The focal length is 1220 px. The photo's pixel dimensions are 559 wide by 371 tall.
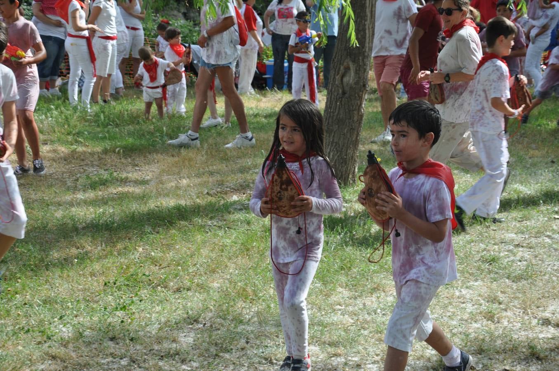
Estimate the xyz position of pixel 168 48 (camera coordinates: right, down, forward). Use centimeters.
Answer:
(-194, -241, 2133)

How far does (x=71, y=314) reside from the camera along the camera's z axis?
7691mm

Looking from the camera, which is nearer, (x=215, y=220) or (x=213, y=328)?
(x=213, y=328)

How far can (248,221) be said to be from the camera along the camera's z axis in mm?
10992

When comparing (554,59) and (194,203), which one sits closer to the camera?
(194,203)

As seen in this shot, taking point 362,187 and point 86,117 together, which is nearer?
point 362,187

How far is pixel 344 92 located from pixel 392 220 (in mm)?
6585

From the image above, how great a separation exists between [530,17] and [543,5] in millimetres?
621

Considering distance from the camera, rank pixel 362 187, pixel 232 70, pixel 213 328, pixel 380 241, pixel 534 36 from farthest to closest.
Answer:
pixel 534 36 > pixel 232 70 > pixel 362 187 > pixel 380 241 > pixel 213 328

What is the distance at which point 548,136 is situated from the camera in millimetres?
18031

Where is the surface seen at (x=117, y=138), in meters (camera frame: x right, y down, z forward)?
(-2.33, -0.68, 17.50)

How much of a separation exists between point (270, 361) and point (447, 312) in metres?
1.57

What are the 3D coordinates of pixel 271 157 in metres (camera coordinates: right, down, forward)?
(-0.04, -0.15, 6.59)

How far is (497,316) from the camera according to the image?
25.6 feet

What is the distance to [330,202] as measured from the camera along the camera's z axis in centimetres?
620

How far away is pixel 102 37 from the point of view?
2033cm

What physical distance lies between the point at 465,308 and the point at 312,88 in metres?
11.7

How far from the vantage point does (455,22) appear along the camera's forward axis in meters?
10.5

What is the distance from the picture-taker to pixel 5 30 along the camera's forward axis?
892cm

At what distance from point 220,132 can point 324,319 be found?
10.6m

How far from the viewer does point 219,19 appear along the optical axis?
15617 mm

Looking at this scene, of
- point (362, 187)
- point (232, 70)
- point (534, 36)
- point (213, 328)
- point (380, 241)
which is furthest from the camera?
point (534, 36)

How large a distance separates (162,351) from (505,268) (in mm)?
3223
